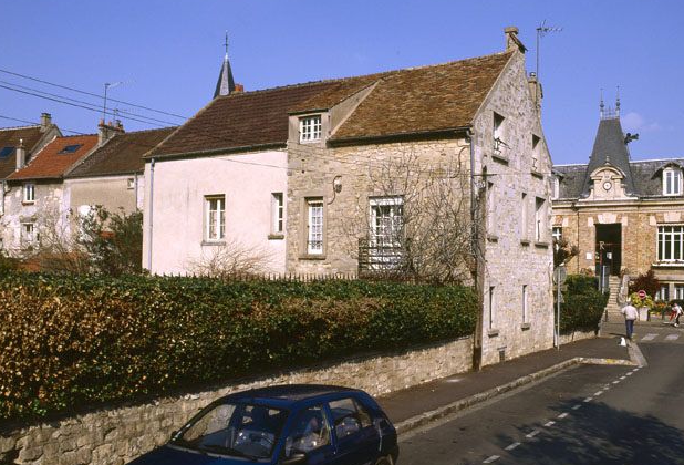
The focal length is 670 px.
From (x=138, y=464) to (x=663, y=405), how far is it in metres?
12.3

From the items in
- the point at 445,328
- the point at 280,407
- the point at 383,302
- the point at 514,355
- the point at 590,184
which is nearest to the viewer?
the point at 280,407

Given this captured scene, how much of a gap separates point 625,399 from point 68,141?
37771 millimetres

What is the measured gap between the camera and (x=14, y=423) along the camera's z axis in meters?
7.94

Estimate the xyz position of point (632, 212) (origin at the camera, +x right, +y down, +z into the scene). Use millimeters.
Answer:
(21619, -1529, 49359)

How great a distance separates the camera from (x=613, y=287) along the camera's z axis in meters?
46.2

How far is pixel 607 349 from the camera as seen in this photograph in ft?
85.6

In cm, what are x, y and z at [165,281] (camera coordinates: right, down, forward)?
(-256, 71, 984)

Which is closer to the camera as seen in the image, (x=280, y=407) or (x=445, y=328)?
(x=280, y=407)

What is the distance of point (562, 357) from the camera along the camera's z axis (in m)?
23.1

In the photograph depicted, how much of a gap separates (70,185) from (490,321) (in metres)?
27.2

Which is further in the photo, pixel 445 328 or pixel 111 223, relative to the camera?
pixel 111 223

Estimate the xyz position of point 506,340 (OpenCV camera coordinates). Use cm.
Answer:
(532, 348, 2166)

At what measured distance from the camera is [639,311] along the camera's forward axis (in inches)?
1704

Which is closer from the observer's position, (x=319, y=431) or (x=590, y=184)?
(x=319, y=431)

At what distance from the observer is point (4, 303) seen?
773 centimetres

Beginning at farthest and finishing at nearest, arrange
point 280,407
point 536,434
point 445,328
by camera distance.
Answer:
point 445,328
point 536,434
point 280,407

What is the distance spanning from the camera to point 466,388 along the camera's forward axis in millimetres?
16223

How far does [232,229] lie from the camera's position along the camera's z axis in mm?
24157

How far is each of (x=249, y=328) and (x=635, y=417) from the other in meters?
8.28

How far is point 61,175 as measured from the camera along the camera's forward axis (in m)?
38.2

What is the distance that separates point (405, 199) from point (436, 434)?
8.96m

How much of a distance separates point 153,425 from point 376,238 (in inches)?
452
